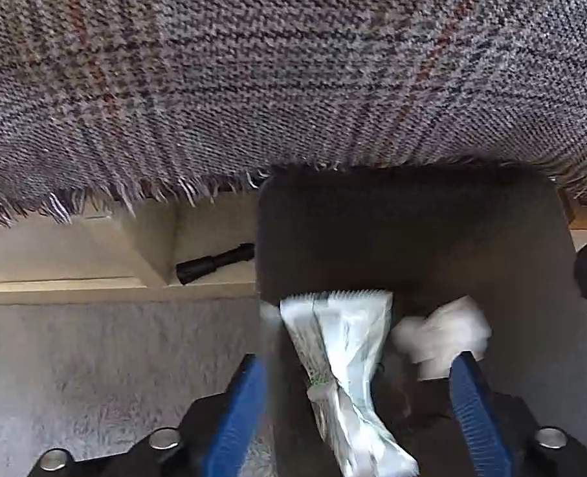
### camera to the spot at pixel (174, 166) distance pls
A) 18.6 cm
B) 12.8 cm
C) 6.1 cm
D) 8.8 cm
A

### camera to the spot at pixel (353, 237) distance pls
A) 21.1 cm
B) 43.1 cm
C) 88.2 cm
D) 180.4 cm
A

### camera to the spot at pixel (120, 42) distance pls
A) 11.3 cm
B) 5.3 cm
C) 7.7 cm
A

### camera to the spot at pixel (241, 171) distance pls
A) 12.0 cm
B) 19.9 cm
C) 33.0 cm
B

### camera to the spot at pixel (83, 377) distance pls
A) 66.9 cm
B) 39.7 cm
B

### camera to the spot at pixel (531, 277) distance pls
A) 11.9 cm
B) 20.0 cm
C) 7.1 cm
B

